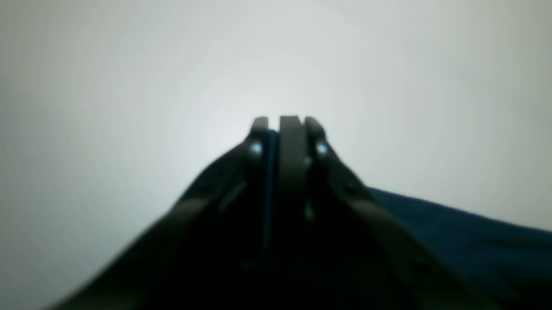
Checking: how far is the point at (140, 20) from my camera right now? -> About 11.4 inches
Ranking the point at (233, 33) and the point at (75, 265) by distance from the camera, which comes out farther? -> The point at (233, 33)
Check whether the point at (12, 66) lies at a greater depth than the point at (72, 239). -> Yes
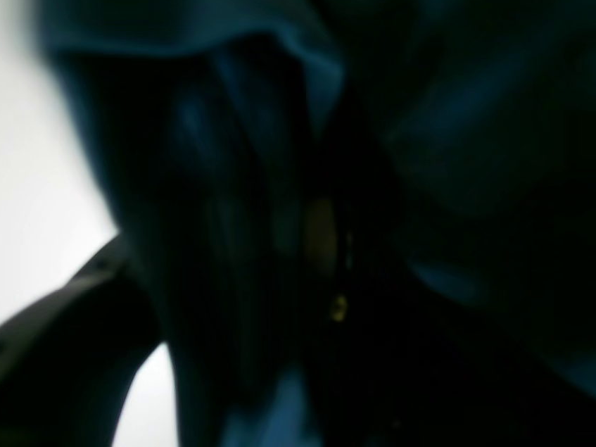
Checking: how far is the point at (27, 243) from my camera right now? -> About 5.8 inches
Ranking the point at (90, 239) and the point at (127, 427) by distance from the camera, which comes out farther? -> The point at (127, 427)
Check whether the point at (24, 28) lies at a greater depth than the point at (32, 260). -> No
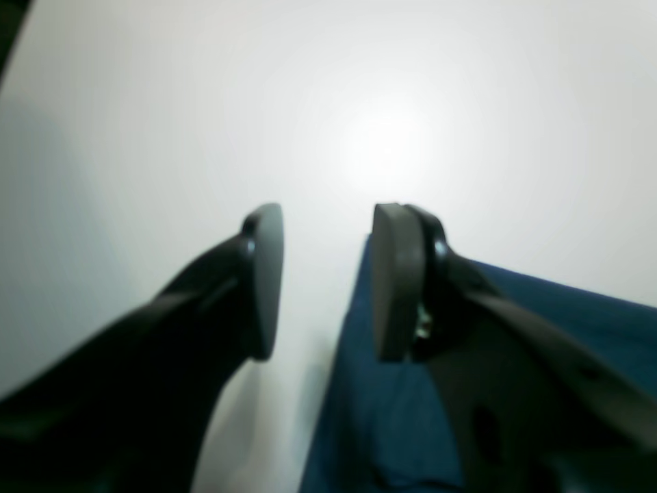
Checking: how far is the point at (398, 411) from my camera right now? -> About 8.2 inches
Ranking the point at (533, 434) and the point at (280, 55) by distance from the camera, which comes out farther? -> The point at (280, 55)
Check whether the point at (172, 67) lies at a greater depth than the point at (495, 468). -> Yes
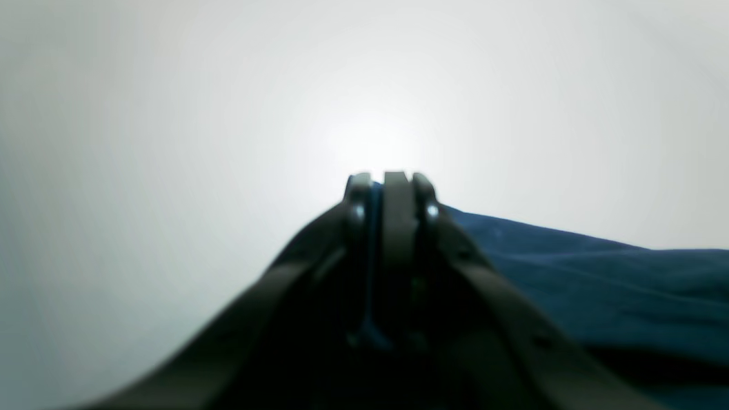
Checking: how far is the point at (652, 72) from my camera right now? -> About 9.8 inches
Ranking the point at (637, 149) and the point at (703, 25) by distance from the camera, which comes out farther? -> The point at (703, 25)
